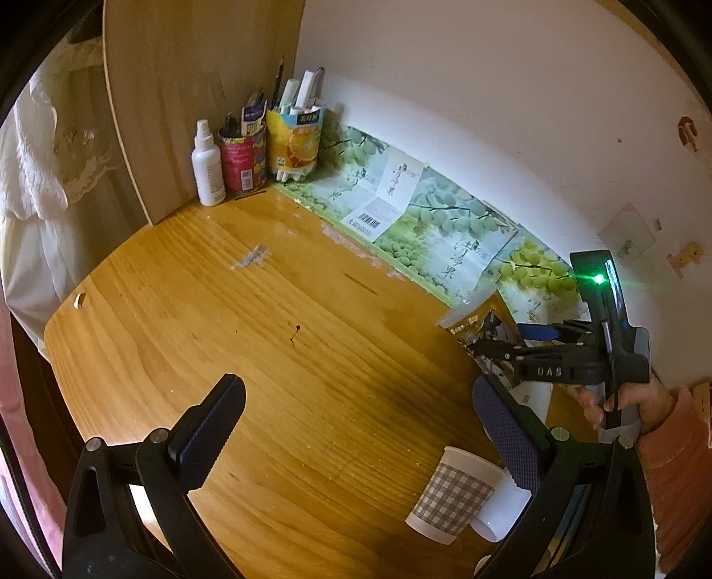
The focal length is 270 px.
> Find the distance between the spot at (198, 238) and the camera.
0.323 metres
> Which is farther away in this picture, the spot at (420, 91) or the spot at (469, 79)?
The spot at (420, 91)
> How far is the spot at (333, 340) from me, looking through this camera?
0.290 metres
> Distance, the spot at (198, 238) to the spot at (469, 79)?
0.402 metres
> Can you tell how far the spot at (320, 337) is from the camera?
0.288 metres
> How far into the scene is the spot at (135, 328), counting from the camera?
0.241 metres
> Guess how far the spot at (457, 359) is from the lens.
0.307 metres
